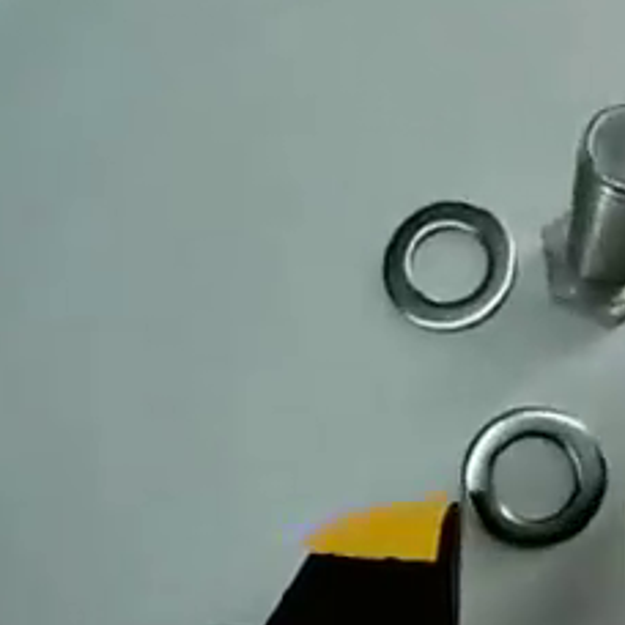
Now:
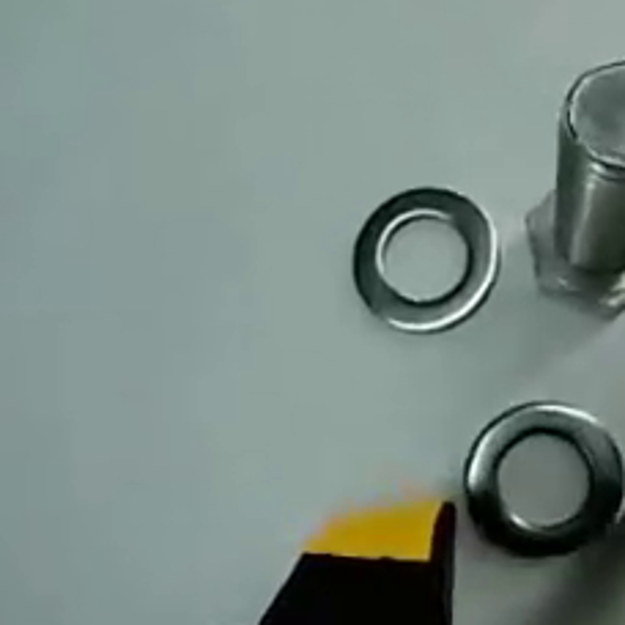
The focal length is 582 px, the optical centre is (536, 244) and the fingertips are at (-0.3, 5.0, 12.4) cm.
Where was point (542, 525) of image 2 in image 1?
[530, 519]
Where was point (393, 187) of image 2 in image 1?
[421, 200]
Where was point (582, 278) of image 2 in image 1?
[590, 288]
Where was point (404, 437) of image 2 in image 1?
[416, 435]
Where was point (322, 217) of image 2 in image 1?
[356, 224]
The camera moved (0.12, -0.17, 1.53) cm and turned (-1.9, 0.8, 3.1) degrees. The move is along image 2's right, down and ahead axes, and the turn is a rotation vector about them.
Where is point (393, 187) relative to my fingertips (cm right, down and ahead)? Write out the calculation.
Same point in image 1: (421, 200)
Lens distortion: too large to triangulate
Depth ~ 14.8 cm
Right of the camera = (x - centre x) * depth / focal length = (393 - 536) * 14.8 / 582 = -3.6 cm
Down from the camera = (y - centre y) * depth / focal length = (187 - 244) * 14.8 / 582 = -1.4 cm
Offset = (right, down, depth) - fingertips = (-3.6, -1.4, 14.8) - (-0.3, 5.0, 12.4) = (-3.3, -6.4, 2.4) cm
If I closed now, would that point be between the fingertips? no
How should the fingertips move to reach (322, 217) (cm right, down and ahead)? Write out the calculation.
Same point in image 1: (356, 224)
Lens distortion: too large to triangulate
Depth ~ 14.6 cm
Right of the camera ~ -5.7 cm
Down from the camera ~ -0.7 cm
Offset = (right, down, depth) - fingertips = (-5.7, -0.7, 14.6) - (-0.3, 5.0, 12.4) = (-5.4, -5.7, 2.2) cm
If I closed now, would that point be between the fingertips? no
